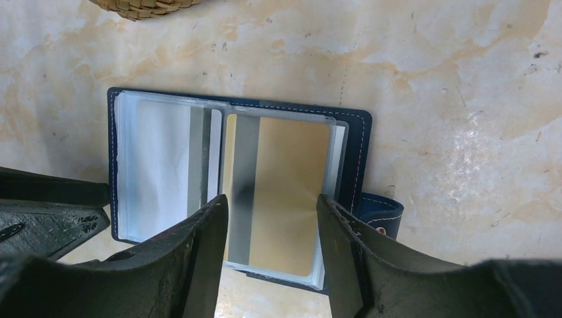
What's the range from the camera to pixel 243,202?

Roughly 16.0cm.

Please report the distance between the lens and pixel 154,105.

Roughly 17.1cm.

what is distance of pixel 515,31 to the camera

Roughly 11.9cm.

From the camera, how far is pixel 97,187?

Roughly 19.1cm.

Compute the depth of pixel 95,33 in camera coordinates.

Roughly 18.2cm.

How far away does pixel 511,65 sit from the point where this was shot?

Roughly 12.1cm.

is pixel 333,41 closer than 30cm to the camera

Yep.

